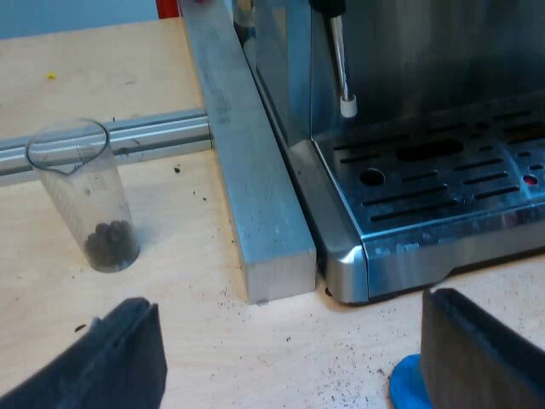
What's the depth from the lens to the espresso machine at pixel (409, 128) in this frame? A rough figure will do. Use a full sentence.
The espresso machine at pixel (409, 128) is at a depth of 42 centimetres.
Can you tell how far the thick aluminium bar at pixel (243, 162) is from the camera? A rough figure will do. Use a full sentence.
The range from the camera to the thick aluminium bar at pixel (243, 162) is 41 centimetres.
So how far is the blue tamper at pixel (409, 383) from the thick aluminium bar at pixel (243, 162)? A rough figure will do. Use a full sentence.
distance from the blue tamper at pixel (409, 383) to the thick aluminium bar at pixel (243, 162) is roughly 20 centimetres
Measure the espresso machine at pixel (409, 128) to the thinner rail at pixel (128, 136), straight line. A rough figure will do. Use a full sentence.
Taking depth into account, the espresso machine at pixel (409, 128) and the thinner rail at pixel (128, 136) are 25 centimetres apart.
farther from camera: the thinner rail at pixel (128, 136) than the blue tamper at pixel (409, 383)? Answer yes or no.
yes
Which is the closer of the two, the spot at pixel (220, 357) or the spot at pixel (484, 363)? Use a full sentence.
Comparing how far the spot at pixel (220, 357) and the spot at pixel (484, 363) are from the camera, the nearer is the spot at pixel (484, 363).
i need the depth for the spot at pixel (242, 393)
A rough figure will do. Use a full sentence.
The camera is separated from the spot at pixel (242, 393) by 33 centimetres.
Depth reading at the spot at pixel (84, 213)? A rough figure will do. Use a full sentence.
The spot at pixel (84, 213) lies at roughly 35 centimetres from the camera.
